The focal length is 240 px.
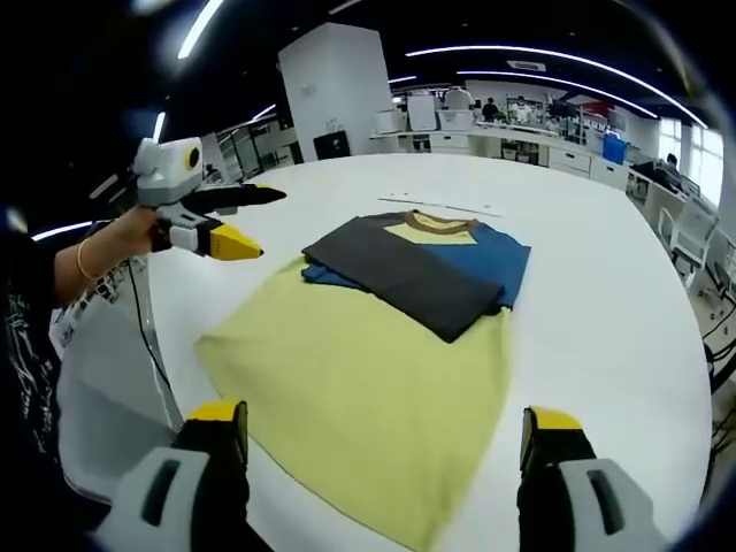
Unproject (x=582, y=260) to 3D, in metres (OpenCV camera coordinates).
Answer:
(0.316, -0.054, 0.279)

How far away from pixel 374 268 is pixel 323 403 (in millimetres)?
190

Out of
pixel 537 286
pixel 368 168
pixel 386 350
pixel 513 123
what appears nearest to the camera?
pixel 386 350

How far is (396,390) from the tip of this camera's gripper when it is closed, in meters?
0.075

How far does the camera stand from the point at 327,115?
7.510 feet

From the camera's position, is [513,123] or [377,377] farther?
[513,123]

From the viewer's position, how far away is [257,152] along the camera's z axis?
4770 mm

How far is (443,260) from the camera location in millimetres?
318

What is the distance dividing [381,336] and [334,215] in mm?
372

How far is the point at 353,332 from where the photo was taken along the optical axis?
0.836ft

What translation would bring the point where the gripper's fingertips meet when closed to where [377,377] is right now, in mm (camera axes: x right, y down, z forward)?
(-13, 19, 82)

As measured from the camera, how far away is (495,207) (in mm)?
440

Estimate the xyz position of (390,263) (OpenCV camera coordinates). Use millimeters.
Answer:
(14, -42, 331)

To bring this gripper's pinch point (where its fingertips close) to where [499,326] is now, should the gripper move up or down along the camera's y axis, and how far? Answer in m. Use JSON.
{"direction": "up", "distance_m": 0.024}

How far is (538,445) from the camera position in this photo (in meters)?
0.062

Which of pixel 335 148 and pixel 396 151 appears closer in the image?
pixel 335 148

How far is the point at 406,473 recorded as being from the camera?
142mm

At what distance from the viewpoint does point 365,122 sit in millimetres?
2472

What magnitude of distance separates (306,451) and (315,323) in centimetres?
14.7

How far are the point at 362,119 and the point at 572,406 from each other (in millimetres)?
3255

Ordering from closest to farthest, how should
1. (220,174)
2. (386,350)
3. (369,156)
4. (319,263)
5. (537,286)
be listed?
(386,350) → (537,286) → (319,263) → (369,156) → (220,174)

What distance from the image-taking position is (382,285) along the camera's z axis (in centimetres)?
29.7

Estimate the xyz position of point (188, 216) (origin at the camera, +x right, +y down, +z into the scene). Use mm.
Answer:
(-174, -71, 160)

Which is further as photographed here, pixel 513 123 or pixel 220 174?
pixel 220 174

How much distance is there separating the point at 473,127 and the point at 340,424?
2.633 meters

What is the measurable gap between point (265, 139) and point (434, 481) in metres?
6.791

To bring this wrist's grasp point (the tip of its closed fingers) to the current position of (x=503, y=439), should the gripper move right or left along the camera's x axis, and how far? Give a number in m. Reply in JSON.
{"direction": "right", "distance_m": 0.084}
